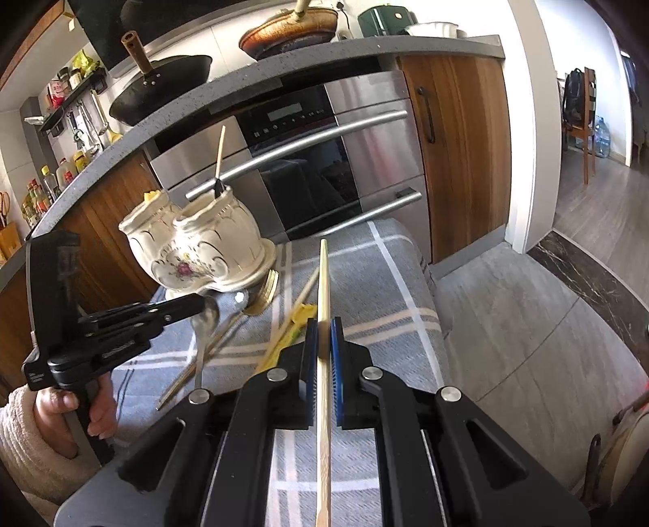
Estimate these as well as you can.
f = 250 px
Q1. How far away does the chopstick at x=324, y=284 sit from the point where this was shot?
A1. about 142 mm

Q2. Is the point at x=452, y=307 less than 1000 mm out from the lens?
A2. yes

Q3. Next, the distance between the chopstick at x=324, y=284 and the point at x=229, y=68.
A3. about 1046 mm

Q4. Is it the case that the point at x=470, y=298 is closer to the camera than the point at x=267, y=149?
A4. no

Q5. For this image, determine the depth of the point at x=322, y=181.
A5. about 528 mm

